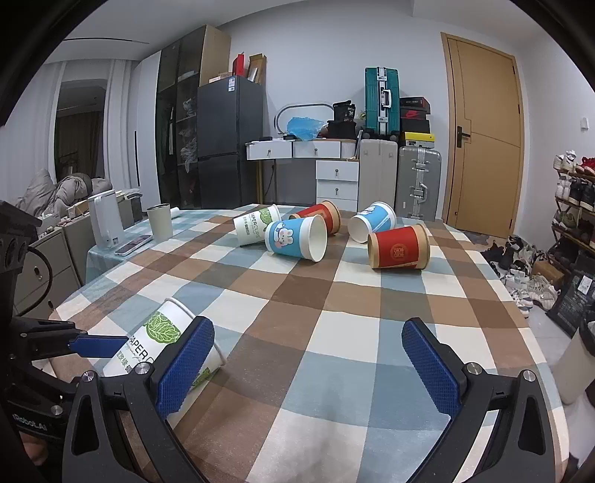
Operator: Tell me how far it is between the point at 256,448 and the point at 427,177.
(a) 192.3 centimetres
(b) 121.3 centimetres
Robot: a
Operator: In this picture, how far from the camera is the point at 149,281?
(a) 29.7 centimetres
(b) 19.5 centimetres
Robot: a
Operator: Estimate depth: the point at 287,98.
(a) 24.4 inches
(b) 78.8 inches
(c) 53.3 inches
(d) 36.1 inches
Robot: b
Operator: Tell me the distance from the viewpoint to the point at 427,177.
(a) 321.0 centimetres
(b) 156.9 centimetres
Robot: b
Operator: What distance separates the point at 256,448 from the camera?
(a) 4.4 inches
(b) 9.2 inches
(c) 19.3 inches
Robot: a
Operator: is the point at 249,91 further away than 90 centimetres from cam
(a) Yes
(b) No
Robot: a
